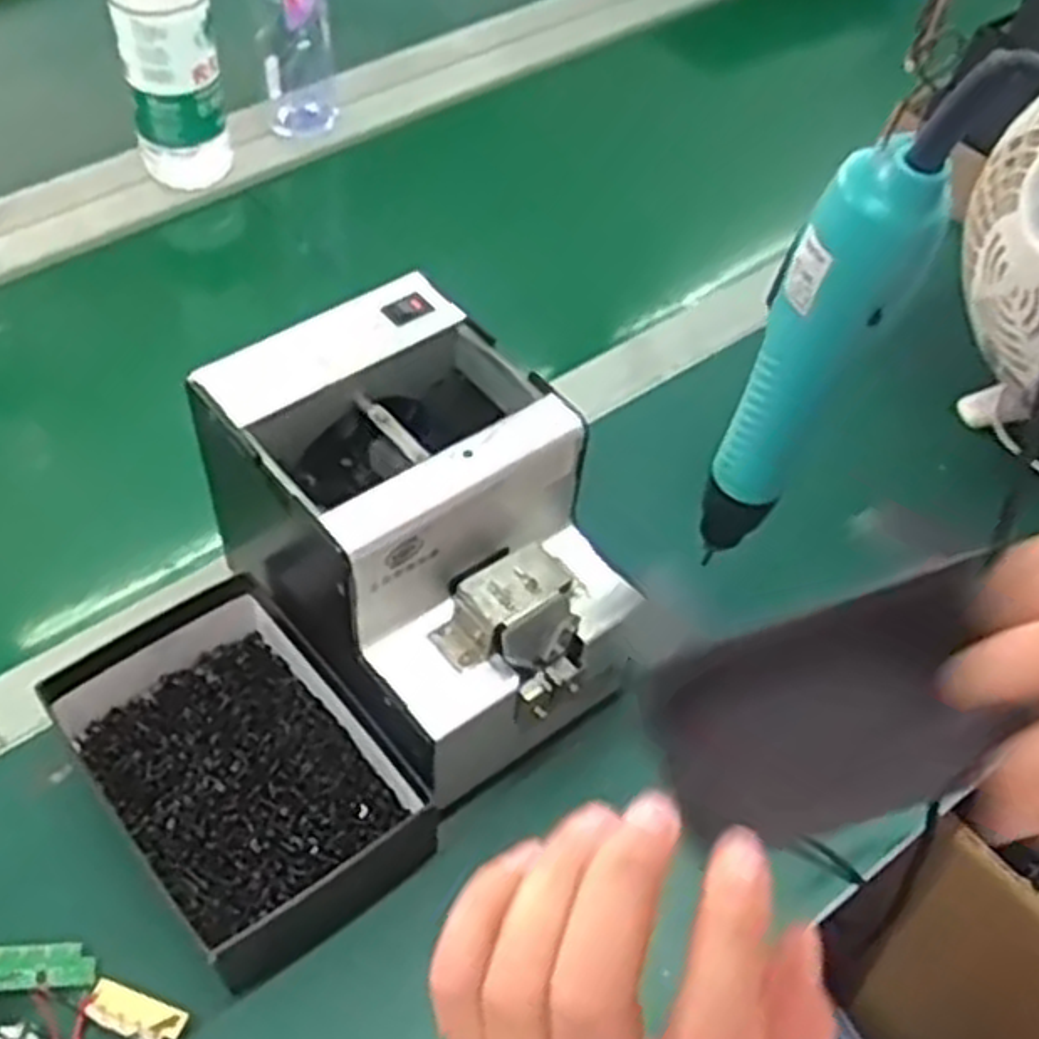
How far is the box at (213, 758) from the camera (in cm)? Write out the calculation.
Edge pixels: (137, 624), (346, 926)
Real size ≈ 17.0 cm
Size in the image = sqrt((346 - 137)^2 + (926 - 624)^2) = 367 px
Focal length ≈ 1090 px
Depth = focal length * real size / size in the image = 1090 * 17.0 / 367 = 50.5 cm
